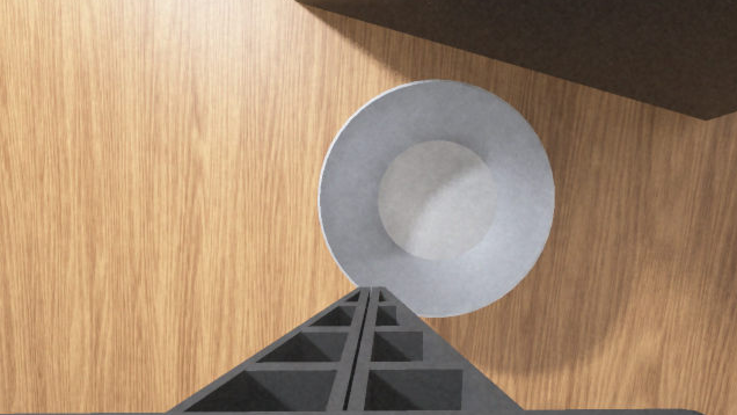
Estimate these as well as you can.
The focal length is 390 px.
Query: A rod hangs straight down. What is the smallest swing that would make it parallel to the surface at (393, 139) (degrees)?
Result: 31 degrees
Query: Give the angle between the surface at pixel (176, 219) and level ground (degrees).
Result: 0 degrees
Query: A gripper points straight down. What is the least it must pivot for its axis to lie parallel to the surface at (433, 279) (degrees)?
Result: 30 degrees
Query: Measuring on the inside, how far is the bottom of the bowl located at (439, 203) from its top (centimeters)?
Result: 4.0 centimeters
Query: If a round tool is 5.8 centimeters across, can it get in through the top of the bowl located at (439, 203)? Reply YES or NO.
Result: YES
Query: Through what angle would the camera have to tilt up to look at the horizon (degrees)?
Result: 76 degrees
